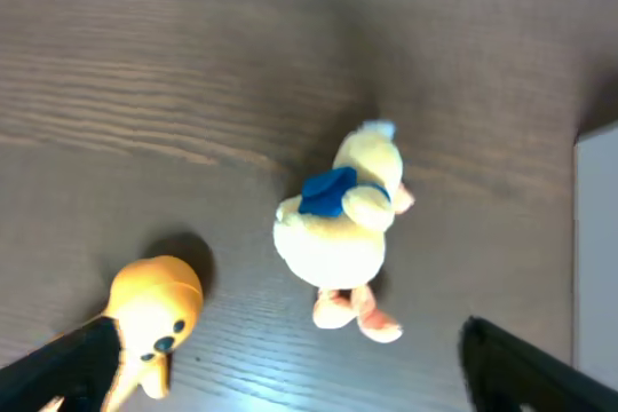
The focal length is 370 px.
Q1. A vertical partition drawn in the image halfway between the orange toy @ [151, 303] and the yellow plush duck @ [341, 223] splits the picture in two. Which part holds the yellow plush duck @ [341, 223]: right or left?
A) left B) right
A1. B

Q2. To make the yellow plush duck @ [341, 223] bump the orange toy @ [151, 303] by a sideways shove, should the shove go leftward or rightward, as the camera sees it?
A) rightward B) leftward
A2. B

